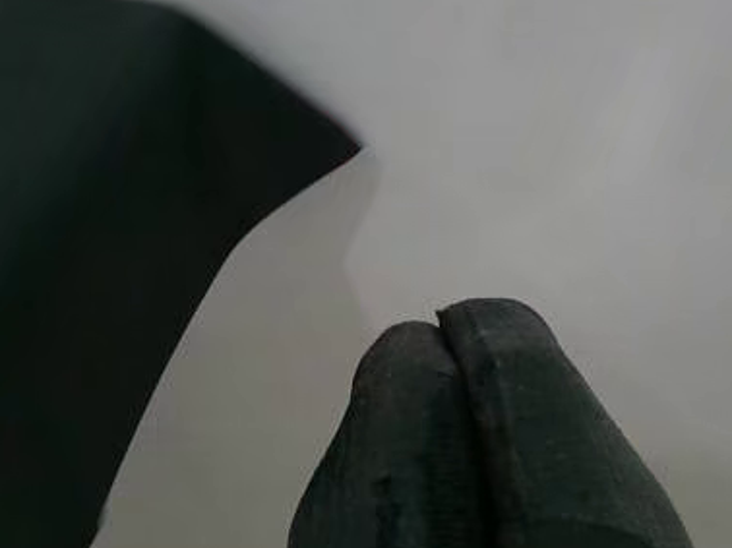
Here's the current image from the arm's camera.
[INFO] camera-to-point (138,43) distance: 30.7 cm
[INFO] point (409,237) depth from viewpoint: 43.1 cm
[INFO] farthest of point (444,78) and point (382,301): point (382,301)
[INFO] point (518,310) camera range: 8.8 cm
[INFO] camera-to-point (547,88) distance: 37.0 cm
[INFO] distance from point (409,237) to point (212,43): 15.2 cm
